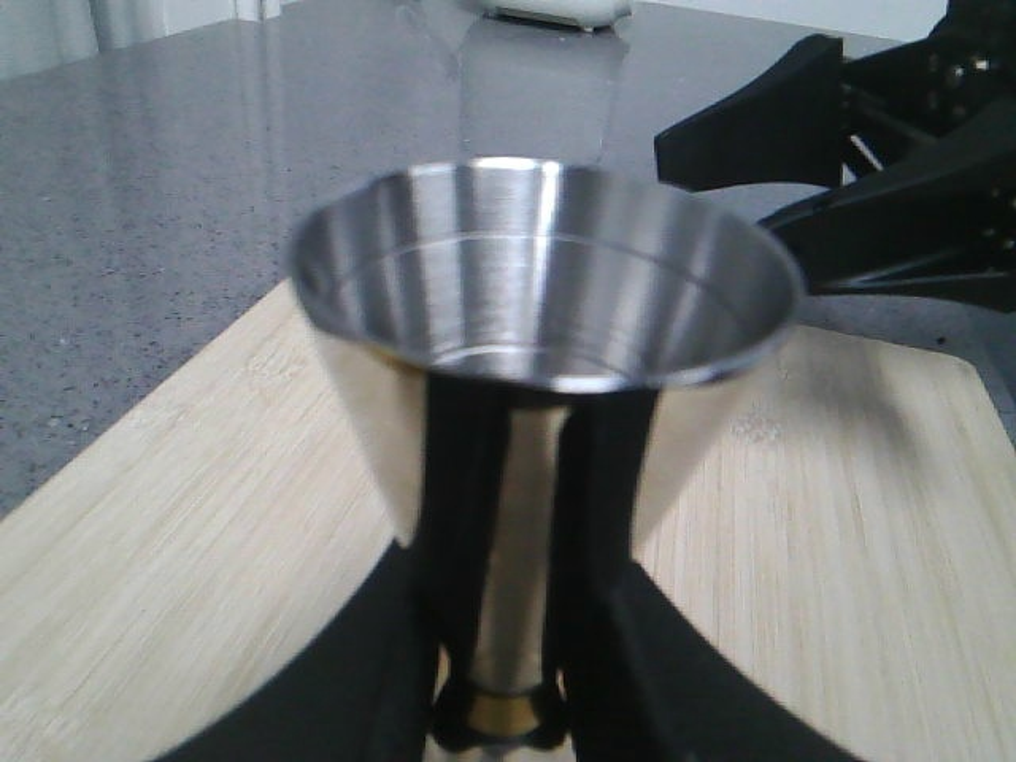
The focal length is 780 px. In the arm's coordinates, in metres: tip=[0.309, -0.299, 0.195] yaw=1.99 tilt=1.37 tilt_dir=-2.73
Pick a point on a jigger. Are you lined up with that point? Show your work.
Jigger: at (545, 332)
Going straight down, the gripper lands at: (506, 571)
Error right in the picture ≈ 0.002 m
Error up in the picture ≈ 0.002 m
Picture right, in the arm's axes = (cos(yaw), sin(yaw)) = (cos(1.99), sin(1.99)) = (-0.407, 0.913)
Picture up, in the arm's axes = (-sin(yaw), cos(yaw)) = (-0.913, -0.407)
Move = error right × picture right + error up × picture up = 0.002 × (-0.407, 0.913) + 0.002 × (-0.913, -0.407) = (-0.003, 0.001) m
Goal = tip + move = (0.309, -0.299) + (-0.003, 0.001) = (0.306, -0.298) m
Distance to move = √((-0.003)² + 0.001²) = 0.003 m
Lined up (within 0.02 m)? 0.003 < 0.02, so yes
